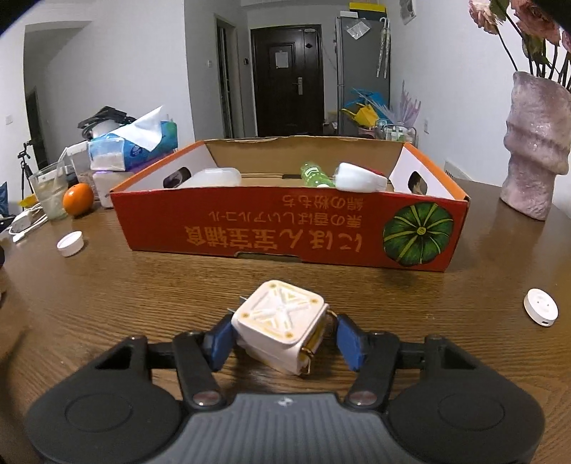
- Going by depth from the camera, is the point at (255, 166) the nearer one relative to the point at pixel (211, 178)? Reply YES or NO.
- NO
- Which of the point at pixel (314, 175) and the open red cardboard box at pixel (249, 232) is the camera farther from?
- the point at pixel (314, 175)
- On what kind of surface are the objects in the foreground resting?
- A brown wood-grain tabletop.
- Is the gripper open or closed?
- The gripper is open, with its fingers apart on either side of a small block.
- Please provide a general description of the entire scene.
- A black gripper is positioned around a small, pale block on a brown table, with an open red and orange box containing several items behind it. Small white round objects lie on either side of the table, a tissue pack and other items are at the left, and a vase of pink flowers stands at the right. A dark door and white walls are visible in the background.
